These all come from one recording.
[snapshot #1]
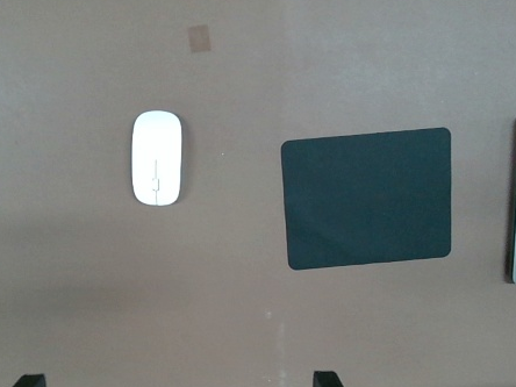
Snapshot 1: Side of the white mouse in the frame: left.
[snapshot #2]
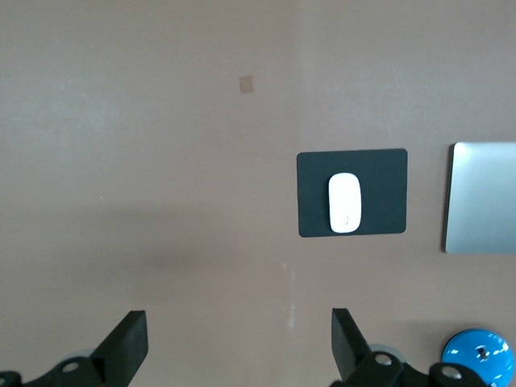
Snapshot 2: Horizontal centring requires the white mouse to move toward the left.
